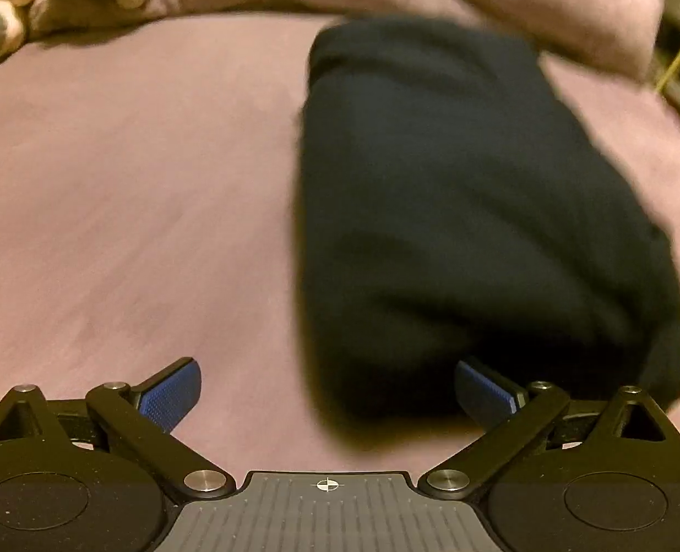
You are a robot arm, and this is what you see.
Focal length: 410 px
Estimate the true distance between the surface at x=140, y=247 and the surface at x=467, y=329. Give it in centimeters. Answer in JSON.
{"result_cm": 23.6}
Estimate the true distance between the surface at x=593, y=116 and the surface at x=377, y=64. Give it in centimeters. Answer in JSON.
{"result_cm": 40.4}
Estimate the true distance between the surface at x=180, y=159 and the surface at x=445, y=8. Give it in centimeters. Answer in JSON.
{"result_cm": 54.1}
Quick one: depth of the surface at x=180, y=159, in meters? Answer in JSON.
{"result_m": 0.346}
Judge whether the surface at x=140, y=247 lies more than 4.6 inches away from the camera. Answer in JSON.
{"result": true}
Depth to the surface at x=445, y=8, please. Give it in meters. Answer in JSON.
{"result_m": 0.588}
